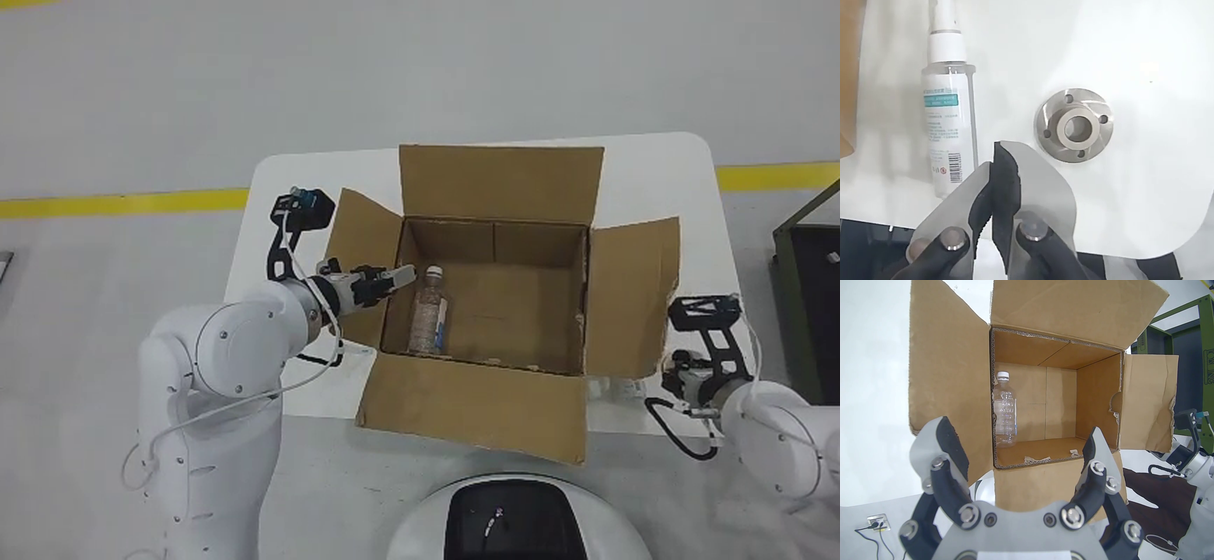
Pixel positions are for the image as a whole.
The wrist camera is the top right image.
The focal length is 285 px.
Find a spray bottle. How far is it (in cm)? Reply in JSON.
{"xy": [946, 110], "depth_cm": 19.0}
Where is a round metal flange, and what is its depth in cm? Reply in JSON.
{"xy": [1075, 127], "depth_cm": 20.3}
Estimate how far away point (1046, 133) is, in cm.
21.3
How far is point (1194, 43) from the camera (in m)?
0.19
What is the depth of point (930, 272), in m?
0.07
